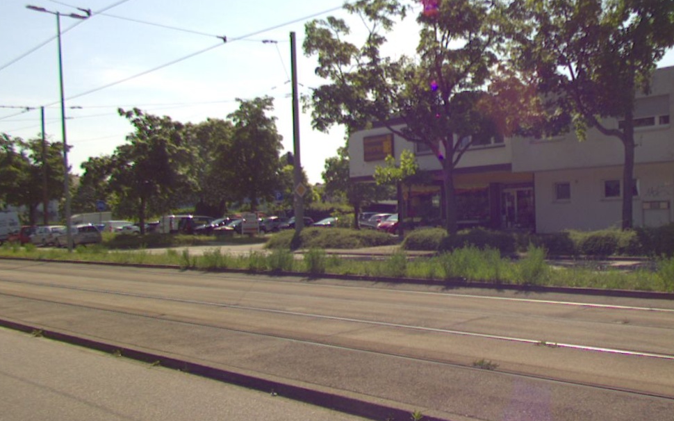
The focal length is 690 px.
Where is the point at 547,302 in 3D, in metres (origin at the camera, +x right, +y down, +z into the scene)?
(3.47, 1.47, 11.01)

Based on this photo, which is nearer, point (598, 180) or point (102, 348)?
point (102, 348)

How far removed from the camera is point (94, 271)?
80.5ft

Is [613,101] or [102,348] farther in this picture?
[613,101]

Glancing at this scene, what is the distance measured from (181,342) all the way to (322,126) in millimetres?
19096

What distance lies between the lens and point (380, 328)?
950cm

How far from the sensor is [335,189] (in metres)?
68.3

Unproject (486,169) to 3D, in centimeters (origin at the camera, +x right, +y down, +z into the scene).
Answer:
(756, -203, 3436)

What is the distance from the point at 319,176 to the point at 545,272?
5862 centimetres

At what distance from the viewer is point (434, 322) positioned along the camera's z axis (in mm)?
9513

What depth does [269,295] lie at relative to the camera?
1426 cm

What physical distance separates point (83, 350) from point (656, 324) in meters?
7.39

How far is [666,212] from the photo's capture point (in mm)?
28973

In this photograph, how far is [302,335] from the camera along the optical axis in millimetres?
9052

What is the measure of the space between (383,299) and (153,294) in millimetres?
5717

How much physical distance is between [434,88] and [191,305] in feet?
47.9

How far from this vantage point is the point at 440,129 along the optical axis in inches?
1045

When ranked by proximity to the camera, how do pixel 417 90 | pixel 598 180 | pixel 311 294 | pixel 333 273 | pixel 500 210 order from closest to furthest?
pixel 311 294 < pixel 333 273 < pixel 417 90 < pixel 598 180 < pixel 500 210

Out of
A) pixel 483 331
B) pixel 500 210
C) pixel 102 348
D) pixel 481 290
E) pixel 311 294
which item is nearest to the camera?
pixel 483 331

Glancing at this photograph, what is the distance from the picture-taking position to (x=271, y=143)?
49.1 metres

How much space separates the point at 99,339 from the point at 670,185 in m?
26.2

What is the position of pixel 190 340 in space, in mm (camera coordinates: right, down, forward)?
(-1826, 1621, 9230)

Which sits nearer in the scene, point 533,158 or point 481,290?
point 481,290
